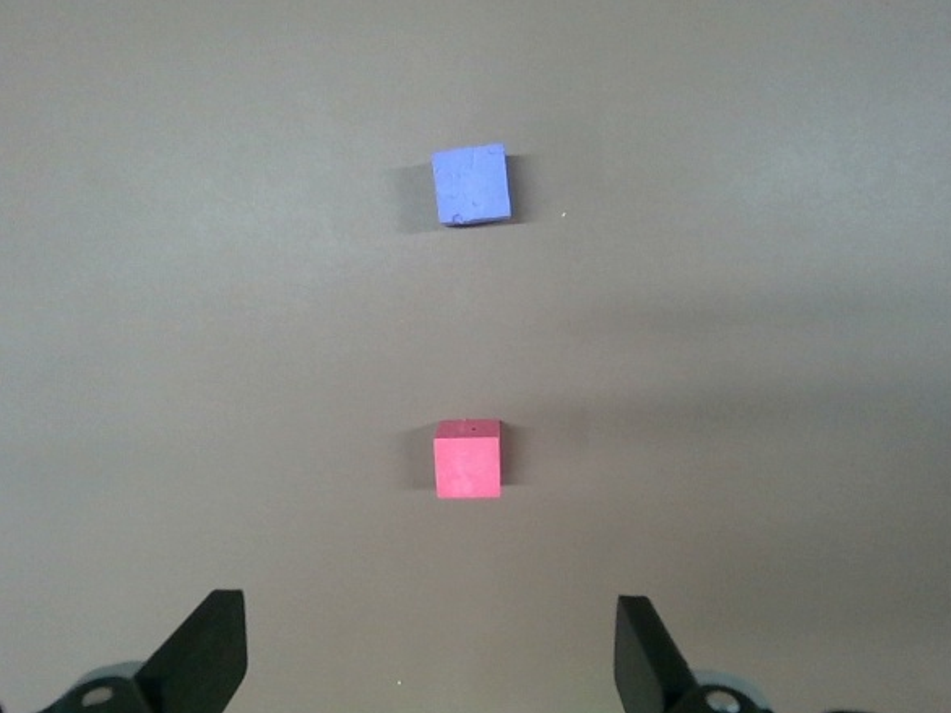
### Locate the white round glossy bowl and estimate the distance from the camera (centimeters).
I can't tell, because I don't see any white round glossy bowl.

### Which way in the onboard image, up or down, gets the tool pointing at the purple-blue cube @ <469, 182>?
Up.

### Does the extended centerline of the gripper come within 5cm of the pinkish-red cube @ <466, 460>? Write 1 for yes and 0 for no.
1

